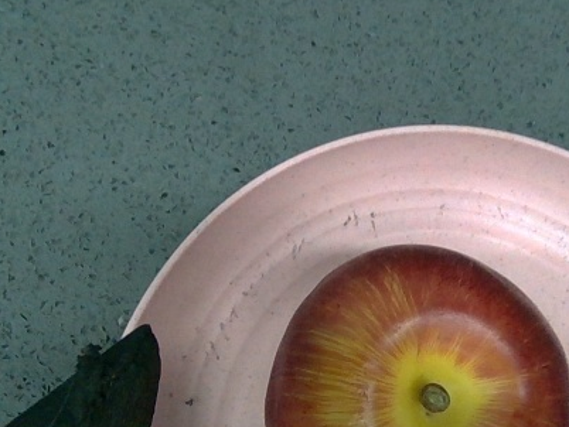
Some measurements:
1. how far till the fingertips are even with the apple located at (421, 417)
Along the gripper's pointing direction, the apple located at (421, 417) lies ahead of the fingertips by 0.008m.
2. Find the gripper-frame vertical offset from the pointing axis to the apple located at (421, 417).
The gripper's vertical error to the apple located at (421, 417), expressed in its own frame, is 0.026m down.
